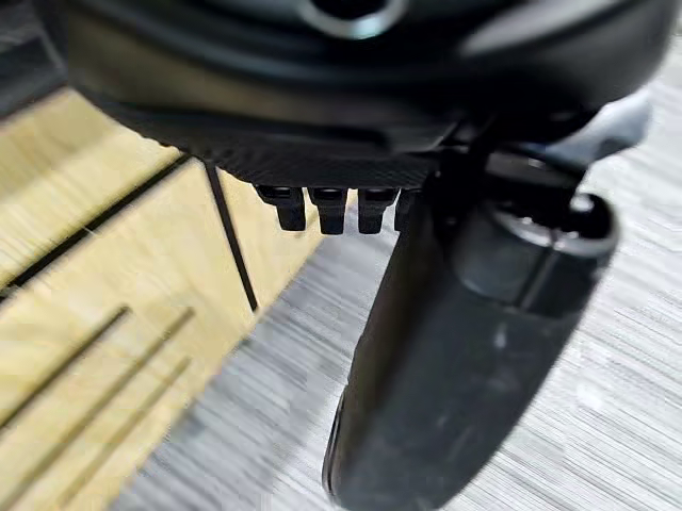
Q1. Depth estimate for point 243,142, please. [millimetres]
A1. about 58 millimetres

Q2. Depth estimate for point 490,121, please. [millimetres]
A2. about 50 millimetres

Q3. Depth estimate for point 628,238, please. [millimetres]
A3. about 939 millimetres

